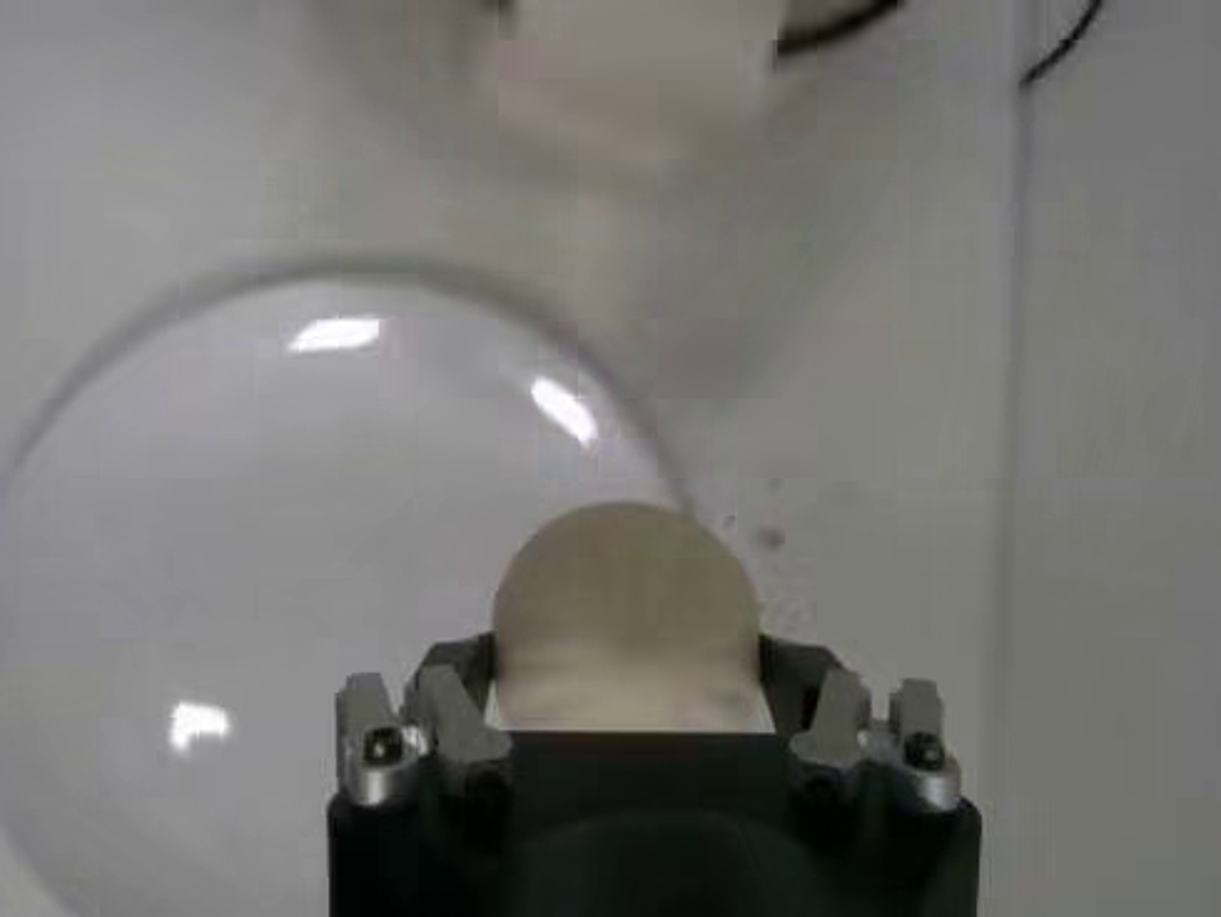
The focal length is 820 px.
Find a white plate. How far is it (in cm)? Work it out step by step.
Pixel: (292, 477)
Opposite edges: (21, 848), (492, 307)
Size in the image = sqrt((492 - 21)^2 + (848 - 307)^2) = 717 px
Physical size ≈ 30.6 cm
Depth = focal length * physical size / size in the image = 820 * 30.6 / 717 = 35.0 cm
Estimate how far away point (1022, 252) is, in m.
0.483
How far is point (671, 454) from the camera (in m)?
0.412
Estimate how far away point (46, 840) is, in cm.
34.0
